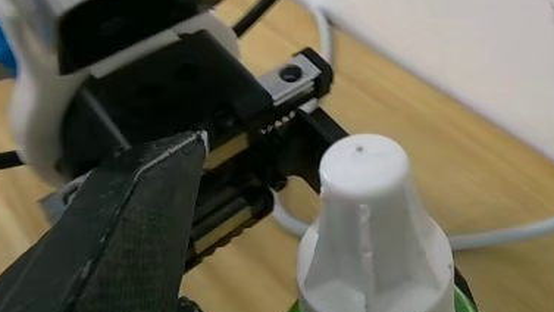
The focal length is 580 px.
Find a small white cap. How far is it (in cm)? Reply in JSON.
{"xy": [373, 259], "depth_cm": 9.9}
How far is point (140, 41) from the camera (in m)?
0.135
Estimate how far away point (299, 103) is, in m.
0.160
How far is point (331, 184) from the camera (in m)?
0.098
